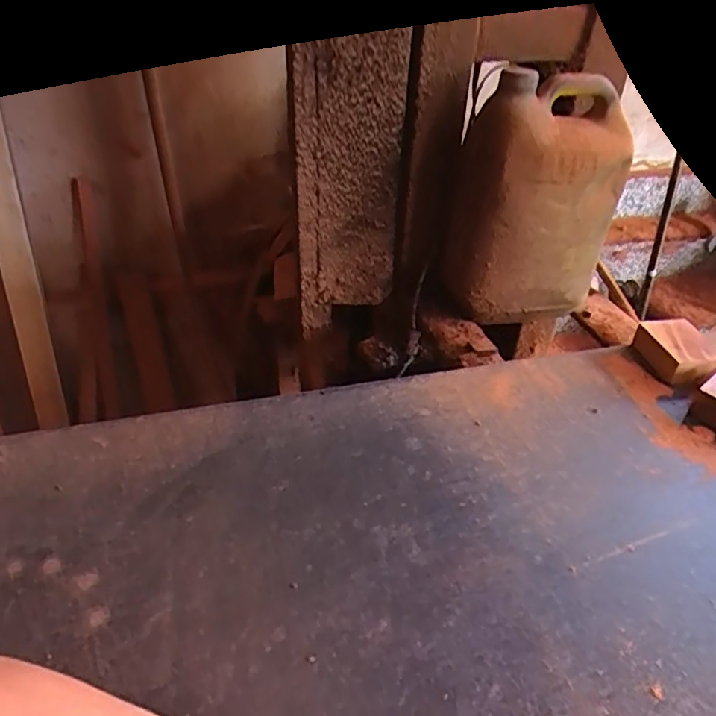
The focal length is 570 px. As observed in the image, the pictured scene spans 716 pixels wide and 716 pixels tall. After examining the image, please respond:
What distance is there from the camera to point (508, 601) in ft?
1.223

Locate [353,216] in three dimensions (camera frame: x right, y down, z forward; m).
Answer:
(-0.006, -0.176, 0.706)

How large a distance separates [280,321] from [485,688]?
1027 mm

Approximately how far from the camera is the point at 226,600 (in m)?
0.369

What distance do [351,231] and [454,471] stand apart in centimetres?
37.1

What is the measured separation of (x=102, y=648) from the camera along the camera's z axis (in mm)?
339

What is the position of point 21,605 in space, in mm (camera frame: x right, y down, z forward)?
(-213, 157, 359)

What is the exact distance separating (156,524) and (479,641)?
0.236 metres

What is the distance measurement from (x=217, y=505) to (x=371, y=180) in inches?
16.74

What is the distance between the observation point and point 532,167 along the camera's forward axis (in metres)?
0.610

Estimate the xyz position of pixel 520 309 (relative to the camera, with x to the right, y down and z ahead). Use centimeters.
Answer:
(20.6, -6.1, 71.8)

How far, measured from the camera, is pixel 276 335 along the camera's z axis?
52.62 inches

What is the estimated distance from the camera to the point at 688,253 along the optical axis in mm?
1708

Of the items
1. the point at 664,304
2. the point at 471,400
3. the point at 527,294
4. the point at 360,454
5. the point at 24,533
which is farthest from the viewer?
the point at 664,304

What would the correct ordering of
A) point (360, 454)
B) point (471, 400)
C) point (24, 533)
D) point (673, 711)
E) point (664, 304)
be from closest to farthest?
1. point (673, 711)
2. point (24, 533)
3. point (360, 454)
4. point (471, 400)
5. point (664, 304)

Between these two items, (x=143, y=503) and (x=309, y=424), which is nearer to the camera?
(x=143, y=503)

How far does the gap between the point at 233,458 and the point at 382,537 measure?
13.9 cm

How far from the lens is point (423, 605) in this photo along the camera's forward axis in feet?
1.212

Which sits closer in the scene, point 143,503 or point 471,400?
point 143,503

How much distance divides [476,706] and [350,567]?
0.114m

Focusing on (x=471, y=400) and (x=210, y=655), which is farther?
(x=471, y=400)

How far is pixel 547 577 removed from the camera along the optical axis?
38.8cm

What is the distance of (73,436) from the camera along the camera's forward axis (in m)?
0.472
